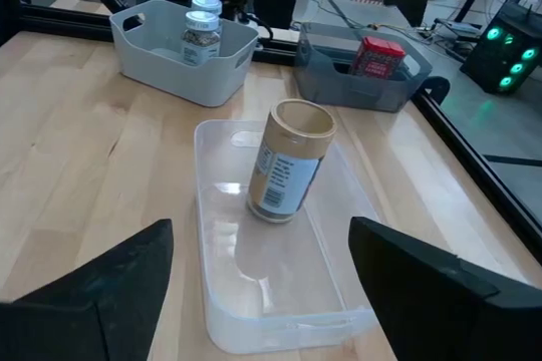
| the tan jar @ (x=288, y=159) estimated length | 12.1cm |
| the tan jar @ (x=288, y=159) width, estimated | 5.5cm |
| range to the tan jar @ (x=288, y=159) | 27.6cm |
